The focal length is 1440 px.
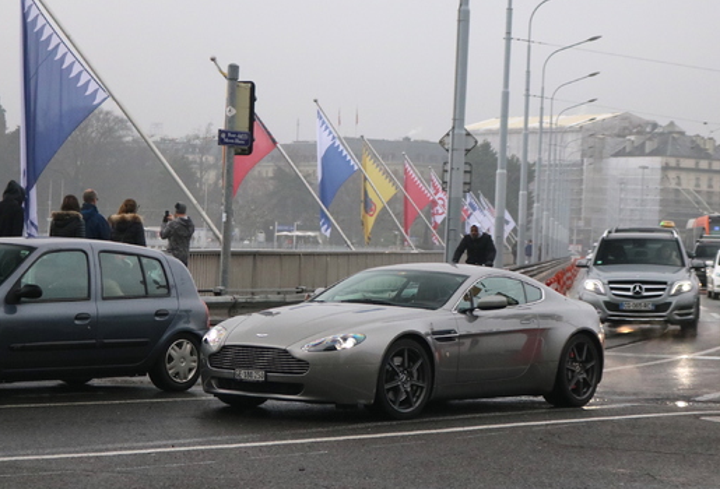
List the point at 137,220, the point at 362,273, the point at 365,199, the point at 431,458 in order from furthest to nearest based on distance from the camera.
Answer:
the point at 365,199
the point at 137,220
the point at 362,273
the point at 431,458

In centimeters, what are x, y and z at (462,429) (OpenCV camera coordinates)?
(76, 138, 1071)

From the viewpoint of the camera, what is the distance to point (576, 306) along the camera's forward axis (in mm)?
13313

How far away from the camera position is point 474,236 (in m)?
26.5

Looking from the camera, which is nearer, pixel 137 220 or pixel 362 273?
pixel 362 273

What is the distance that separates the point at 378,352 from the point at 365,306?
0.90m

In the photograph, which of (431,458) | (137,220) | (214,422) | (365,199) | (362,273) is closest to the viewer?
(431,458)

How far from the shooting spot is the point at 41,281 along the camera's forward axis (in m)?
12.2

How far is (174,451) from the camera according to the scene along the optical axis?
9055 mm

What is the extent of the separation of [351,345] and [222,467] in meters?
2.66

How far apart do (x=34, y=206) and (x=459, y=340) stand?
13690 millimetres

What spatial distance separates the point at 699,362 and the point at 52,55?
12.4 meters

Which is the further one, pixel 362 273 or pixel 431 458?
pixel 362 273

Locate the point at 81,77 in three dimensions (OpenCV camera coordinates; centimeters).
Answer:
(-491, -295, 2535)

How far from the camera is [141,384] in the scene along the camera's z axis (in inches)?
552

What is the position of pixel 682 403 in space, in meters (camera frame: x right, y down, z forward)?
(3.01, 1.48, 13.39)

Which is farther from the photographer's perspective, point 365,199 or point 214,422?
point 365,199

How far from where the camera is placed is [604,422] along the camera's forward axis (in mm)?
11520

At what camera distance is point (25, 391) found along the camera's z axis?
1285 centimetres

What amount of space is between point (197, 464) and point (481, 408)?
14.8 ft

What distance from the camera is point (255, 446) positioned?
9422 mm

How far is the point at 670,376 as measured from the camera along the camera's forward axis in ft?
53.7

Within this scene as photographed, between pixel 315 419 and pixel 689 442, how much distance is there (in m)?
2.86
